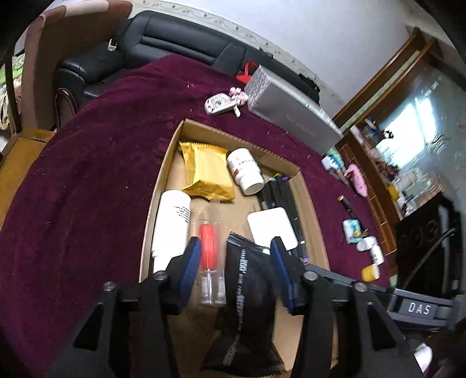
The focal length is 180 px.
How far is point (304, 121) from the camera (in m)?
0.408
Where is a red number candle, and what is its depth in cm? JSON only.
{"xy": [211, 256], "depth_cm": 14.1}
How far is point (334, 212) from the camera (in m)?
0.359
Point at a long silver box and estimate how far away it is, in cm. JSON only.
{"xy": [288, 116], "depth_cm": 40.0}
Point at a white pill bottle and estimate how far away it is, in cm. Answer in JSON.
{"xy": [246, 171], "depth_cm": 21.4}
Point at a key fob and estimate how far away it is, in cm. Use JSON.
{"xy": [218, 103], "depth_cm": 31.0}
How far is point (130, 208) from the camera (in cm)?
14.3
